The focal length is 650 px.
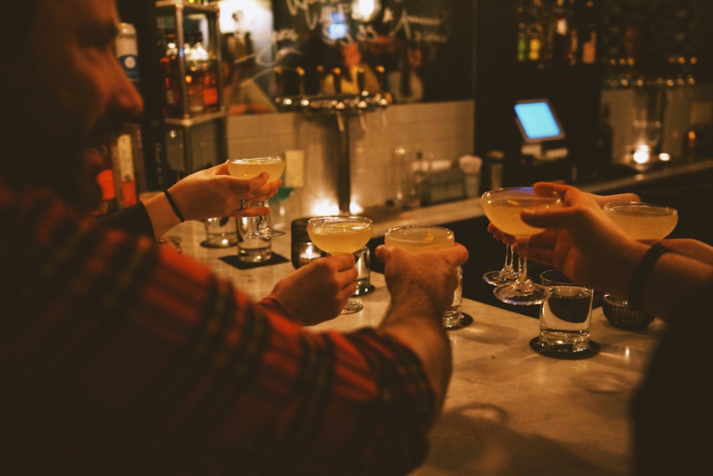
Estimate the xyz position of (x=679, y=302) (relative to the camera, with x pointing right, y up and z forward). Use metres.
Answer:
(0.54, -0.11, 1.09)

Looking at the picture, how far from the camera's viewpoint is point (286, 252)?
255cm

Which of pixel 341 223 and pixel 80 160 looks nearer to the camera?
pixel 80 160

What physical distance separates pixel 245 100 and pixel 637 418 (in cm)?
331

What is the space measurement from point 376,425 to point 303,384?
12 centimetres

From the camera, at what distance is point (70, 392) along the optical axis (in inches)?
25.1

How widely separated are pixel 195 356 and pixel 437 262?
22.0 inches

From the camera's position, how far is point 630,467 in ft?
3.49

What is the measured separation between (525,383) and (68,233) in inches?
39.7

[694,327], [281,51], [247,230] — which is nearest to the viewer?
[694,327]

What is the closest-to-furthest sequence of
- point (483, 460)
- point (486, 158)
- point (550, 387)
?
point (483, 460) → point (550, 387) → point (486, 158)

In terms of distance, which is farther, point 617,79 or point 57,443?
point 617,79

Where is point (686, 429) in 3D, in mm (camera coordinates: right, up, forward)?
(383, -223, 760)

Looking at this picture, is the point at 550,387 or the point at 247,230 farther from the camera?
the point at 247,230

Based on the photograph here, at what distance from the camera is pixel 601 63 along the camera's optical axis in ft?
16.0

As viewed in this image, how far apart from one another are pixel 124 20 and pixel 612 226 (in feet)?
8.82

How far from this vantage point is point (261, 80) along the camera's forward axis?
384 cm

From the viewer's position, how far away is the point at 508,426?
3.95 feet

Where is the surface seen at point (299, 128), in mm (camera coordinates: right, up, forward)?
(-344, 654, 3920)

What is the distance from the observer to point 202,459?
69cm

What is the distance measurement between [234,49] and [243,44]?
61 millimetres

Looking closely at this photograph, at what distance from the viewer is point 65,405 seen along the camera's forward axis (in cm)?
64

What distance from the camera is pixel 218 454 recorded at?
69 cm
